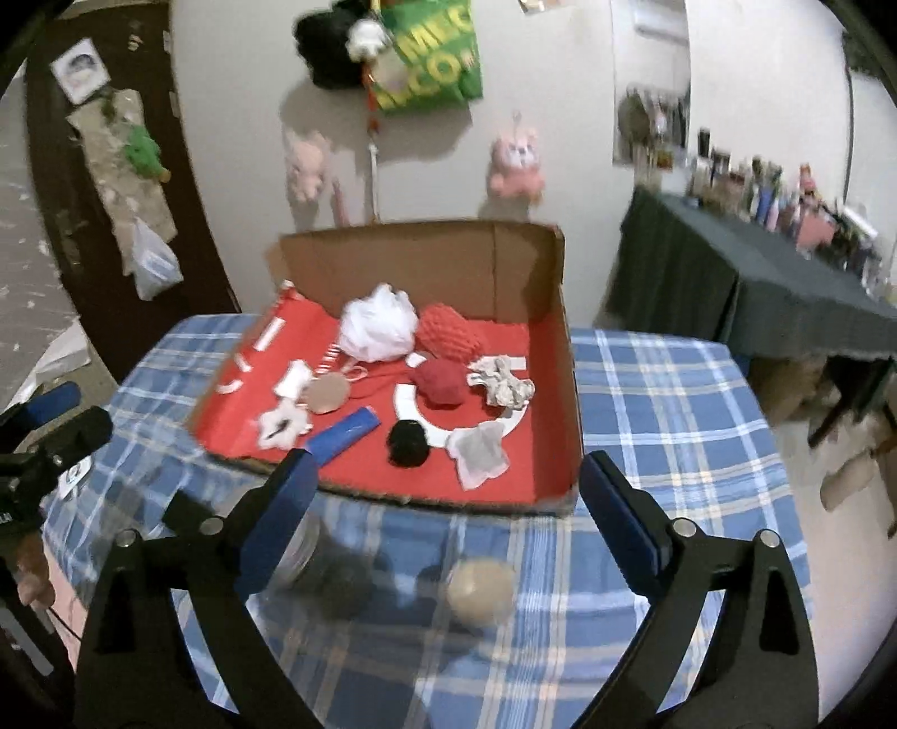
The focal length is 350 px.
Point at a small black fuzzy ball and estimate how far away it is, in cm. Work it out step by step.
Pixel: (409, 449)
Edges: (404, 419), (411, 466)
Apparent size = √((411 - 404)² + (466 - 419)²) = 48 px
Physical size ≈ 4.2 cm
Distance = focal length · physical size / apparent size = 350 · 4.2 / 48 = 30.6 cm
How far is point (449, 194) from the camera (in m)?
1.133
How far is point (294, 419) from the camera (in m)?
0.323
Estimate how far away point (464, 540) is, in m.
0.239
